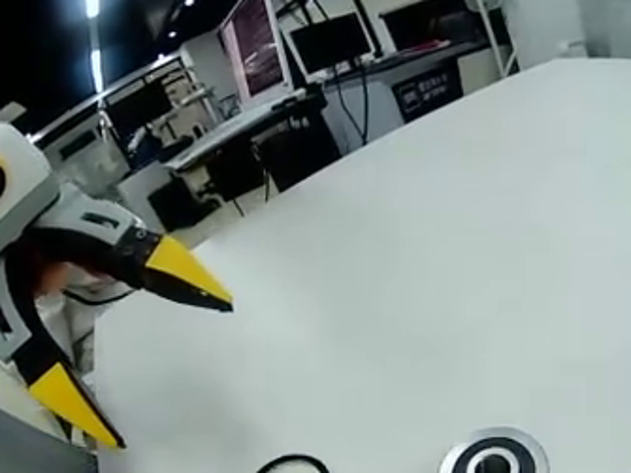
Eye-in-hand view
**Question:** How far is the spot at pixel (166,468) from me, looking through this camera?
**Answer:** 19.4 centimeters from the camera.

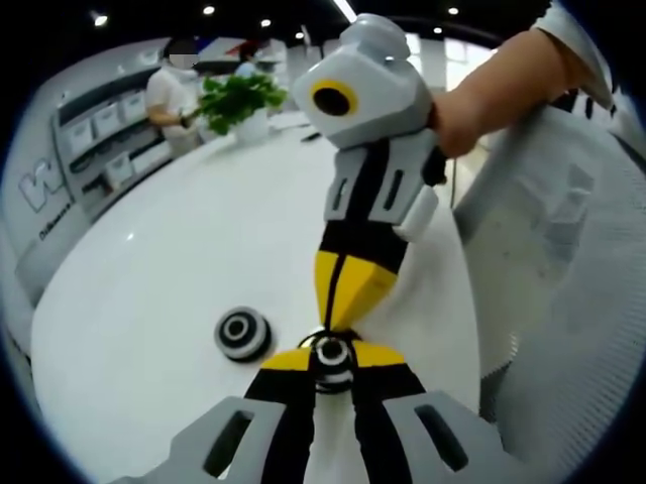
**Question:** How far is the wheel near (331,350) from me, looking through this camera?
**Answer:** 12.5 centimeters from the camera.

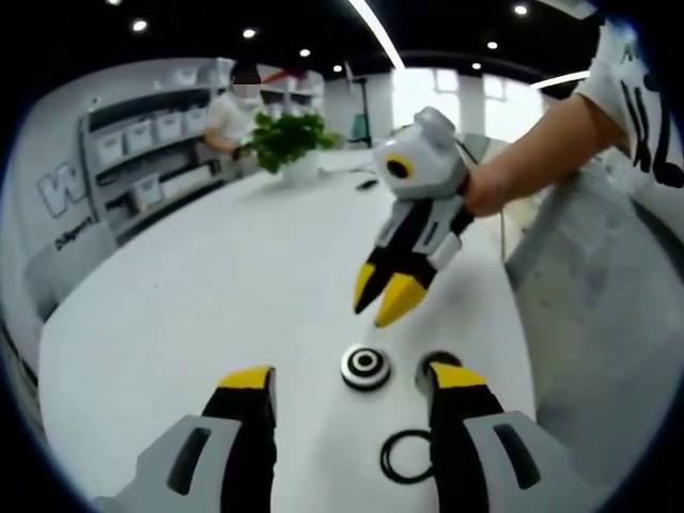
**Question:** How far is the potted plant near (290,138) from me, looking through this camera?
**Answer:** 67.6 centimeters from the camera.

